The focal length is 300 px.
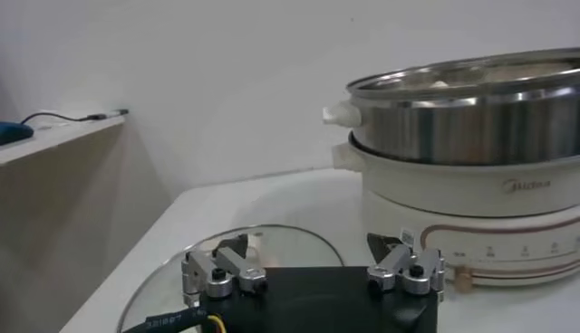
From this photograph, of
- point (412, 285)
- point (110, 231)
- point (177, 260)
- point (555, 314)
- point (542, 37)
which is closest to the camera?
point (412, 285)

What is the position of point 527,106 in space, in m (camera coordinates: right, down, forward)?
(0.192, -0.052, 0.241)

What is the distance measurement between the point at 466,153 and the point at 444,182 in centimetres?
3.7

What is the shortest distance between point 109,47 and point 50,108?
8.68 inches

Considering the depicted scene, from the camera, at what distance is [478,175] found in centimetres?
27.3

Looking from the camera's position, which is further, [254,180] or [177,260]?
[254,180]

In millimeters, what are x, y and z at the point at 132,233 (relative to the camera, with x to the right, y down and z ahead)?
(-437, 174, 807)

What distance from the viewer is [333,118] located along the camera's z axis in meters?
0.37

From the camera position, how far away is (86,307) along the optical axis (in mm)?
402

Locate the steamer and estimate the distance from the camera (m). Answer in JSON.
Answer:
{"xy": [472, 109], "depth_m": 0.254}

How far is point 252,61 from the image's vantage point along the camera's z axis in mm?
660

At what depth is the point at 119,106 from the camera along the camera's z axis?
0.70 metres

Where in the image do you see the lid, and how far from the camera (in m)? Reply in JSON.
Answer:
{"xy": [273, 240], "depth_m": 0.471}

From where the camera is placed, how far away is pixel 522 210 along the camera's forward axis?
0.910 ft

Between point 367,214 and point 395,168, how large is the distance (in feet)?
0.38

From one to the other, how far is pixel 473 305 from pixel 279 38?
58.2cm

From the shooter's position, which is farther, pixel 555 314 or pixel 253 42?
pixel 253 42

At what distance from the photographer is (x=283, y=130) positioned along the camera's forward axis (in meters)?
0.71

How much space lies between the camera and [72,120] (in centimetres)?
64.4
